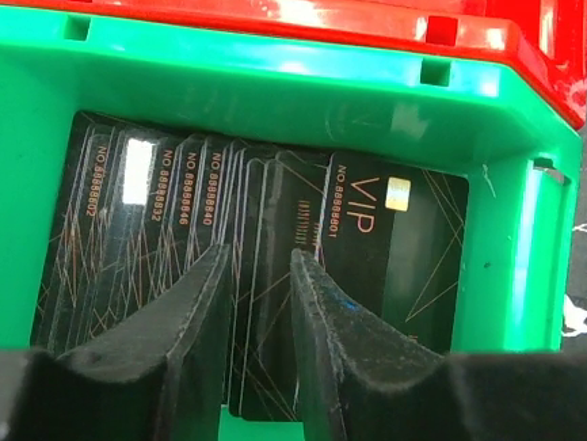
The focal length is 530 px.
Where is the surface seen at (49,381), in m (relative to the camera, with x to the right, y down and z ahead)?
(-0.017, 0.011, 0.037)

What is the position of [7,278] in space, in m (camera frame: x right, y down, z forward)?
(-0.089, 0.018, 0.160)

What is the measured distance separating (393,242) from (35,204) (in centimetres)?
12.1

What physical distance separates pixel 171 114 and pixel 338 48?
72 millimetres

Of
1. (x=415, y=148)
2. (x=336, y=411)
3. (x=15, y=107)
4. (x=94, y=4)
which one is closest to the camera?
(x=336, y=411)

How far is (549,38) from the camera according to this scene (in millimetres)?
156

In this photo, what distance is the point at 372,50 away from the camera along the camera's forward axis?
0.124m

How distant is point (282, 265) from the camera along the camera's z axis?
0.601ft

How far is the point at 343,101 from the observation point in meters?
0.138

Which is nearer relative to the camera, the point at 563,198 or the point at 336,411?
the point at 336,411

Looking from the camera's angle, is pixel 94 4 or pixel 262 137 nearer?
pixel 94 4

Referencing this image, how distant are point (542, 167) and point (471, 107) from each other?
39 mm

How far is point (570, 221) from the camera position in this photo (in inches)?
6.48

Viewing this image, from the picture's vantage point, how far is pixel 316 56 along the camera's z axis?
0.125 metres

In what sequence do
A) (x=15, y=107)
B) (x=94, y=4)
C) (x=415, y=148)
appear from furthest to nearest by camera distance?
(x=415, y=148), (x=15, y=107), (x=94, y=4)

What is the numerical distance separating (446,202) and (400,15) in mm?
84

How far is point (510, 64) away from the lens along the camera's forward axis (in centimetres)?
12.7

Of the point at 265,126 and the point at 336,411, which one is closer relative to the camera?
the point at 336,411

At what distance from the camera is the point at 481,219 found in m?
0.179

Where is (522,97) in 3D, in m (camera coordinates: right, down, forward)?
(0.056, -0.031, 0.132)

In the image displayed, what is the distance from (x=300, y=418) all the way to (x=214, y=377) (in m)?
0.064

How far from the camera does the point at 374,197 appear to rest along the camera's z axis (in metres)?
0.186
